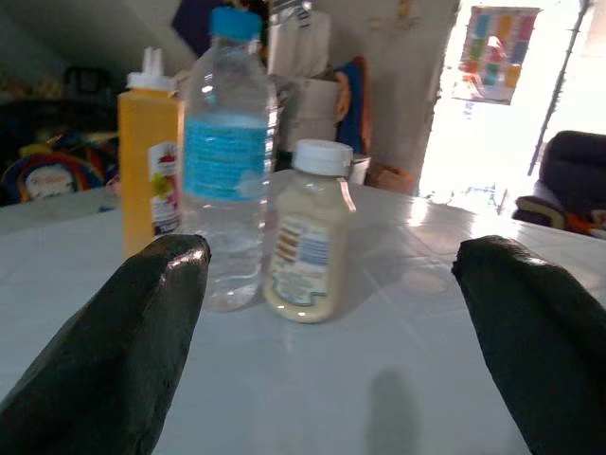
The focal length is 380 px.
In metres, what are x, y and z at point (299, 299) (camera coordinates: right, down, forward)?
(-0.002, 0.055, 0.278)

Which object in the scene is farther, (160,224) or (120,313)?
(160,224)

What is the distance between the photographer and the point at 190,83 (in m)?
0.246

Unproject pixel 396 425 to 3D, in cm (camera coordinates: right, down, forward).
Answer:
(5.1, 11.1, 21.1)

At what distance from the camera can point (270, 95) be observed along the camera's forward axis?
258mm

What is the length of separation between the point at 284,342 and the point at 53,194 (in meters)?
1.408

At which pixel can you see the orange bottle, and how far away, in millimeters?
[150, 150], 308 millimeters

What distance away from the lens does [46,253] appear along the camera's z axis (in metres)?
0.346

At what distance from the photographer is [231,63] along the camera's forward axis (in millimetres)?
241

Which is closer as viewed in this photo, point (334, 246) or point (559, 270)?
point (559, 270)

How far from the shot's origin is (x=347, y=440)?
19.7 centimetres

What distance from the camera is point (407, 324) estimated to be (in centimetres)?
30.9

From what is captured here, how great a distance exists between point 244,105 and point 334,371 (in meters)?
0.178

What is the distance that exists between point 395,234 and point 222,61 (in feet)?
1.151

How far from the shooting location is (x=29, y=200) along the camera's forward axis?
4.402 ft

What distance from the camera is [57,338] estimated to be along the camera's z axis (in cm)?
6.1

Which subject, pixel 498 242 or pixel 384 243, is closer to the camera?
pixel 498 242

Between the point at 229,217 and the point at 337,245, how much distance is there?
0.252ft
